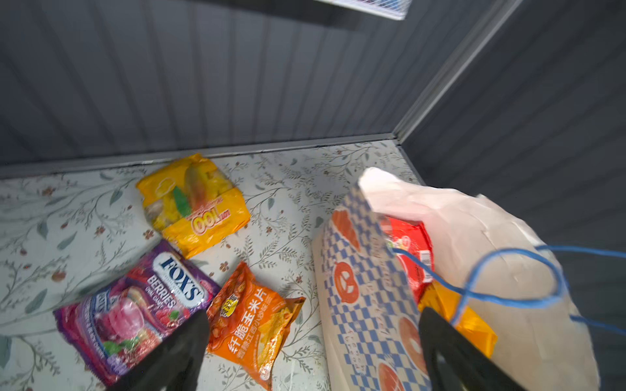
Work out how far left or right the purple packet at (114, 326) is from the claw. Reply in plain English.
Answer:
It comes to 265 millimetres to the left.
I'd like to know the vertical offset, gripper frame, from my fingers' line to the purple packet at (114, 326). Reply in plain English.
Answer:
Move 191 millimetres down.
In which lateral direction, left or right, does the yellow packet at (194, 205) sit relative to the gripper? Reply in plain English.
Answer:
Hmm, left.
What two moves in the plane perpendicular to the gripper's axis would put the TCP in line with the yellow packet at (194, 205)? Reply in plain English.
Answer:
Go 204 millimetres to the left and 99 millimetres down.
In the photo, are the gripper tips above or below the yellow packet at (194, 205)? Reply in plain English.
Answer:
In the photo, the gripper tips are below the yellow packet at (194, 205).
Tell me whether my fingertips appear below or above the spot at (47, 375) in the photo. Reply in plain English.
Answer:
In the photo, the fingertips are above the spot at (47, 375).
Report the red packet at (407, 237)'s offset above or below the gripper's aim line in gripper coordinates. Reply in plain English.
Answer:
In the gripper frame, the vertical correction needed to align with the red packet at (407, 237) is 122 millimetres down.
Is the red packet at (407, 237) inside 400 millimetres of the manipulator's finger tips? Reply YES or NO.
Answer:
YES
